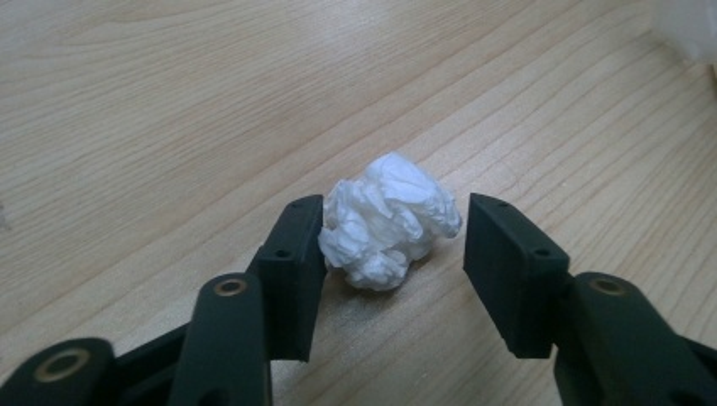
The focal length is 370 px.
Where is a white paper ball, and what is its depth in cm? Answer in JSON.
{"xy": [388, 220], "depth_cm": 8.7}
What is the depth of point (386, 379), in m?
0.10
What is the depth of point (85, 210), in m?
0.12
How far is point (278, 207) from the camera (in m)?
0.12
